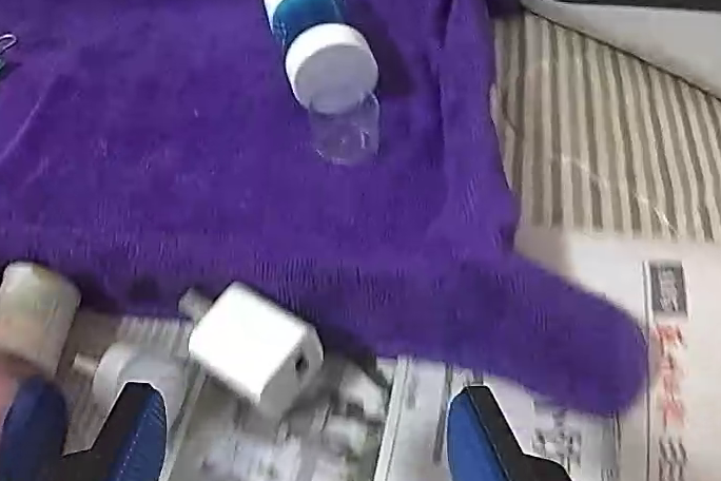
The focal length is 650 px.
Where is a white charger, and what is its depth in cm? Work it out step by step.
Position in the image: (261, 351)
Endpoints: (218, 379), (275, 305)
Apparent size = sqrt((275 - 218)**2 + (379 - 305)**2) = 93 px
Real size ~ 2.7 cm
Depth = focal length * real size / apparent size = 650 * 2.7 / 93 = 18.9 cm
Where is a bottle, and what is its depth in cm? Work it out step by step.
Position in the image: (326, 56)
Endpoints: (287, 78), (369, 46)
Apparent size = sqrt((369 - 287)**2 + (78 - 46)**2) = 88 px
Real size ~ 3.5 cm
Depth = focal length * real size / apparent size = 650 * 3.5 / 88 = 25.9 cm
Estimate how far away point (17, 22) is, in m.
0.353
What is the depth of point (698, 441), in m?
0.162
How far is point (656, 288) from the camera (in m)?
0.194
